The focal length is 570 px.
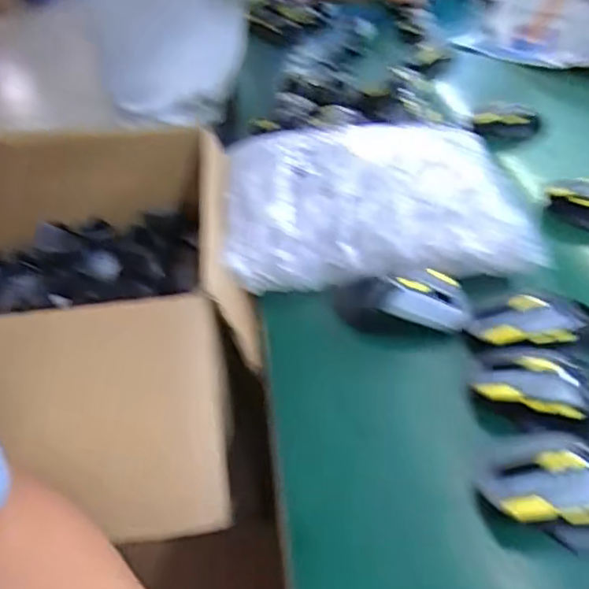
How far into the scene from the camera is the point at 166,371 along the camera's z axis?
0.497m

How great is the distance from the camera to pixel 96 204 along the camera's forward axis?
0.792 metres

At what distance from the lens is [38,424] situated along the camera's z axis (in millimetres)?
505

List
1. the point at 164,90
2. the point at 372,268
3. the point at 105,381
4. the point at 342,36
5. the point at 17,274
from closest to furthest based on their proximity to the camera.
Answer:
the point at 105,381 → the point at 372,268 → the point at 17,274 → the point at 342,36 → the point at 164,90

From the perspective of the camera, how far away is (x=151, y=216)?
0.787 m

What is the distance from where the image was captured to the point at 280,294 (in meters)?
0.566

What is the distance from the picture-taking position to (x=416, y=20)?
1268 millimetres

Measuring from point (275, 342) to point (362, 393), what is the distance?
0.312ft

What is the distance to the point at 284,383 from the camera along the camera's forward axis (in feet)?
1.746

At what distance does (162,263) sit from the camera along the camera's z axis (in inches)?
29.03

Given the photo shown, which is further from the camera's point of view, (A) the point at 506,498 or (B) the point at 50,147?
(B) the point at 50,147

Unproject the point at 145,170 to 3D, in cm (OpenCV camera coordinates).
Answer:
(-19.7, -16.4, 74.6)

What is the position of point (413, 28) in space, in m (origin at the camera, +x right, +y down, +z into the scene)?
(0.249, -0.558, 1.187)

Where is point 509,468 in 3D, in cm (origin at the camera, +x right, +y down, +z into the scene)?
(17.7, 14.4, 46.7)

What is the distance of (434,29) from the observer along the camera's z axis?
1.268 meters

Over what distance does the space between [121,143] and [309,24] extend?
81.7cm

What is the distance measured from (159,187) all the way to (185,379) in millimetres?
347

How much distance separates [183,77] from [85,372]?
1.258m

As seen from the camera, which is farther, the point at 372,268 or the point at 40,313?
the point at 372,268

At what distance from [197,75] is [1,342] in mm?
1218

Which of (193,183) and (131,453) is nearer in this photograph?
(131,453)

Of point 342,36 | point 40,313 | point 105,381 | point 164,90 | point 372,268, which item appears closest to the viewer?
point 40,313

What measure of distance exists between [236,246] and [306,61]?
765 millimetres
